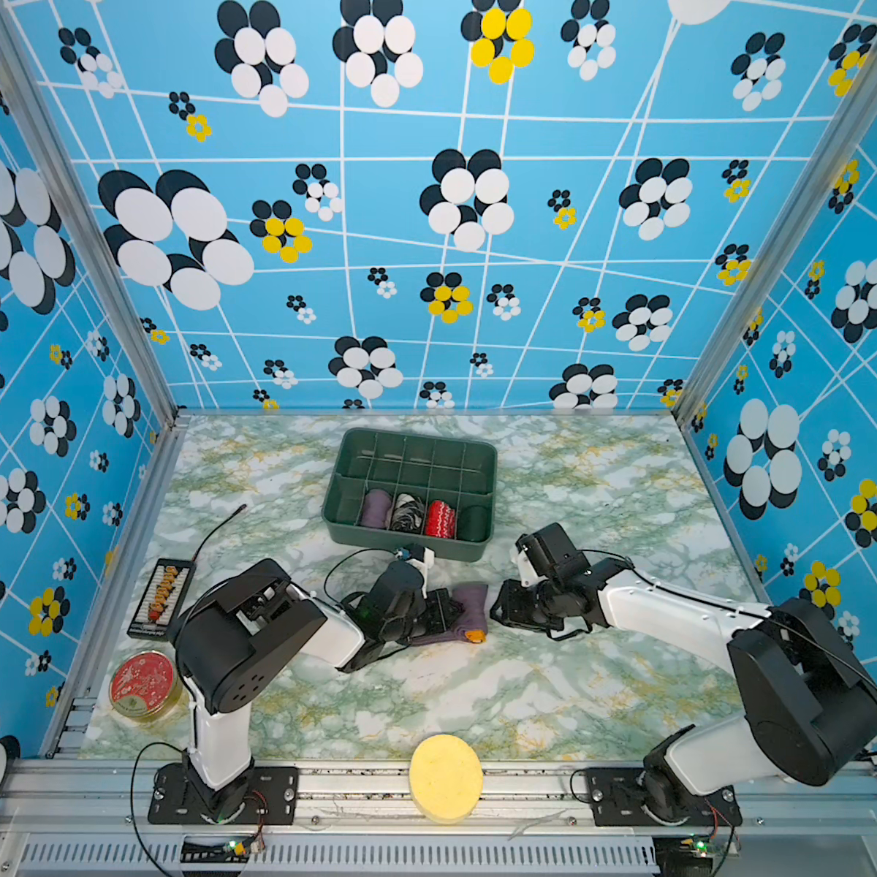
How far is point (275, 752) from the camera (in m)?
0.791
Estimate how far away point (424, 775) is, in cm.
74.0
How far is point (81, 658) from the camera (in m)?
0.930
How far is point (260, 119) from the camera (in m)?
0.813
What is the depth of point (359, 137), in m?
0.830
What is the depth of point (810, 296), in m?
0.893
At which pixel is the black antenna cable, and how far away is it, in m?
(241, 508), 1.067 m
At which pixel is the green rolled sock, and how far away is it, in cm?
(472, 515), 98.7 cm
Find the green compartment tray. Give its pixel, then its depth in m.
(436, 490), 1.008 m
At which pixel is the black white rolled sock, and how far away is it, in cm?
(408, 511), 97.8 cm
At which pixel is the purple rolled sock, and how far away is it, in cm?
(377, 501), 99.8 cm
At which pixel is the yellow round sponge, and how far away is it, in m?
(446, 776), 0.737 m
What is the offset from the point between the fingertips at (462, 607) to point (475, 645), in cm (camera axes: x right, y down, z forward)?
1.8, 5.5, -2.8
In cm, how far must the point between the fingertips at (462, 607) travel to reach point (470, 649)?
6.8
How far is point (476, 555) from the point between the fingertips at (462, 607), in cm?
11.0
